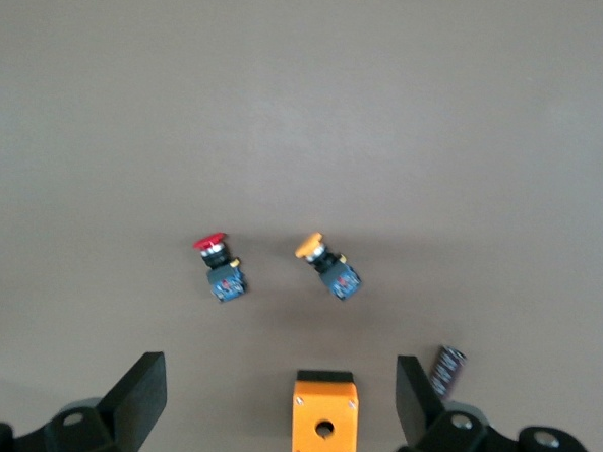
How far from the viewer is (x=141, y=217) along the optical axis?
0.489 metres

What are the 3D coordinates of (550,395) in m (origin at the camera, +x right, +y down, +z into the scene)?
(0.317, 0.216, 0.491)

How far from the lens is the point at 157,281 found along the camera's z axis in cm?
49.8

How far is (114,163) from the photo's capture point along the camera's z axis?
48.2cm

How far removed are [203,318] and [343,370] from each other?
0.189 m

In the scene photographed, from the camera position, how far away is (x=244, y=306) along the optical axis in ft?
1.628

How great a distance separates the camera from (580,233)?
1.522 ft

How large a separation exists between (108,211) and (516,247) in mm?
502

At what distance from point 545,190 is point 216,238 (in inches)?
15.56

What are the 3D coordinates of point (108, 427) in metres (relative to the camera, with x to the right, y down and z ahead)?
(-0.056, 0.058, 0.114)

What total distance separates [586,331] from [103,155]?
0.635m

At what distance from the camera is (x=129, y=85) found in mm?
470

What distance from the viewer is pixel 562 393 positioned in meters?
0.490

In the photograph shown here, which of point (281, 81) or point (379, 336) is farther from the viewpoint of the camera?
point (379, 336)

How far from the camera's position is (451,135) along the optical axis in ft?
1.502

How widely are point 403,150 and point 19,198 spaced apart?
476 millimetres

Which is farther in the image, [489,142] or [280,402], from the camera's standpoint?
[280,402]

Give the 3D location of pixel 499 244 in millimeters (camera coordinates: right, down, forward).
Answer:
(241, 22, 470)

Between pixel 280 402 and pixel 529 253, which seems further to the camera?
pixel 280 402

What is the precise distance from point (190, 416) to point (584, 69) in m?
0.645

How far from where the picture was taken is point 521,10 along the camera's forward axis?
437 millimetres
